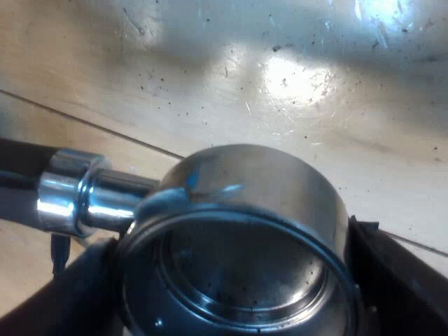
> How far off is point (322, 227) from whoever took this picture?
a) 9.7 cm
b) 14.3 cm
a) 9.7 cm
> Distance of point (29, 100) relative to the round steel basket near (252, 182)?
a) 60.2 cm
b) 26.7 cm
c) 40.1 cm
b) 26.7 cm
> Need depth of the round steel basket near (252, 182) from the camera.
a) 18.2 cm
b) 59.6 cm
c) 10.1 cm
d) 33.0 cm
c) 10.1 cm
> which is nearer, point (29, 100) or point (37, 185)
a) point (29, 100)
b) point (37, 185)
b) point (37, 185)
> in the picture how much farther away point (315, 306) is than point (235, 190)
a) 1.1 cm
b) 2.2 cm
b) 2.2 cm
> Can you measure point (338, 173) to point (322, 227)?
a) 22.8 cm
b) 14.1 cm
b) 14.1 cm
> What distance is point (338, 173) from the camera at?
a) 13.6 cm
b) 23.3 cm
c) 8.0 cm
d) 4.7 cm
b) 23.3 cm
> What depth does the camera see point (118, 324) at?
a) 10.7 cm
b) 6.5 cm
a) 10.7 cm
